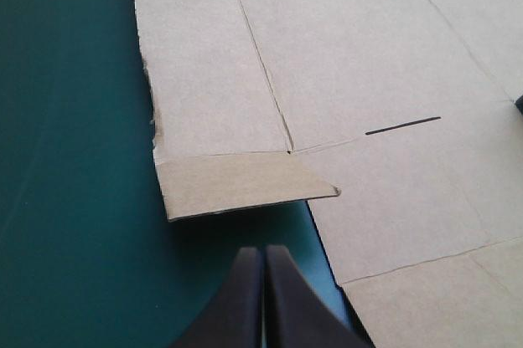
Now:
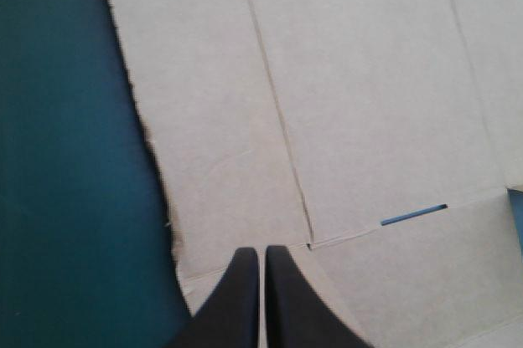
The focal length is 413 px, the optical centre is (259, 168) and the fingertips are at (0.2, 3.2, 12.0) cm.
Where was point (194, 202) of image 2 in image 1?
[176, 108]
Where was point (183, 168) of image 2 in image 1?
[169, 85]
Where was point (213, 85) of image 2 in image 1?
[203, 41]
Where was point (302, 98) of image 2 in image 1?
[283, 53]
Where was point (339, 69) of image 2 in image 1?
[316, 35]
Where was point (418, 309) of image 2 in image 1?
[422, 206]
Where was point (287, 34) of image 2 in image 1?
[270, 19]
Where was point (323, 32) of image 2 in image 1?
[302, 15]
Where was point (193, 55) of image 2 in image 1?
[189, 24]
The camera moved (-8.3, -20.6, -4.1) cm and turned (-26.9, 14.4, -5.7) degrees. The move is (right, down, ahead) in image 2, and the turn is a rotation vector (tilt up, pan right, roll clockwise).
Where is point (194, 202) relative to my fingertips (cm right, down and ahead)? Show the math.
Same point in image 1: (176, 108)
Lens distortion: small
With the camera's turn undone = (176, 108) rotated by (26.9, -14.4, 5.7) degrees = (44, -162)
Shift in y = -162 - 202 = -364 px
Pixels from centre = -162 - 168 = -330 px
Depth = (focal length · move down - pixels from centre · move ahead) / shift = (413 · (-20.6) - (-330) · (-4.1)) / (-364) = (-8507.8 - 1353) / (-364) = -9860.8 / (-364) = 27.1 cm
Right of the camera = (x - centre x) · depth / focal length = (194 - 259) · 27.1 / 413 = -4.3 cm
Down from the camera = (y - centre y) · depth / focal length = (202 - 168) · 27.1 / 413 = 2.2 cm
Offset = (right, down, depth) - fingertips = (-4.3, 2.2, 27.1) - (0.2, 3.2, 12.0) = (-4.5, -1.0, 15.1) cm
Between the fingers? no
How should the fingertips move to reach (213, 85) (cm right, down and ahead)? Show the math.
Same point in image 1: (203, 41)
Lens distortion: small
With the camera's turn undone = (203, 41) rotated by (26.9, -14.4, 5.7) degrees = (80, -272)
Shift in y = -272 - 85 = -357 px
Pixels from centre = -272 - 168 = -440 px
Depth = (focal length · move down - pixels from centre · move ahead) / shift = (413 · (-20.6) - (-440) · (-4.1)) / (-357) = (-8507.8 - 1804) / (-357) = -10311.8 / (-357) = 28.9 cm
Right of the camera = (x - centre x) · depth / focal length = (213 - 259) · 28.9 / 413 = -3.2 cm
Down from the camera = (y - centre y) · depth / focal length = (85 - 168) · 28.9 / 413 = -5.8 cm
Offset = (right, down, depth) - fingertips = (-3.2, -5.8, 28.9) - (0.2, 3.2, 12.0) = (-3.4, -9.0, 16.9) cm
Between the fingers? no
